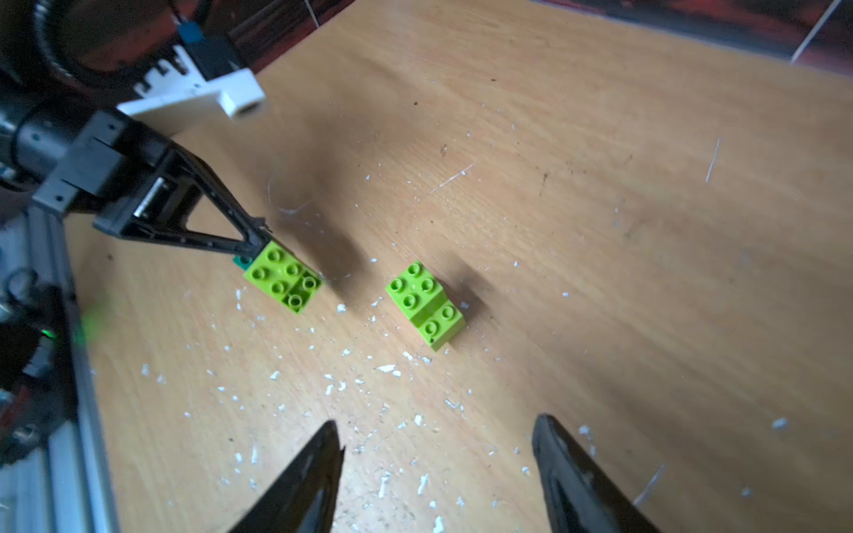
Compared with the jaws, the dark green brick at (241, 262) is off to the left.
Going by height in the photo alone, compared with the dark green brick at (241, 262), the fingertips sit lower.
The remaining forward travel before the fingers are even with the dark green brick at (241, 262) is 14 centimetres.
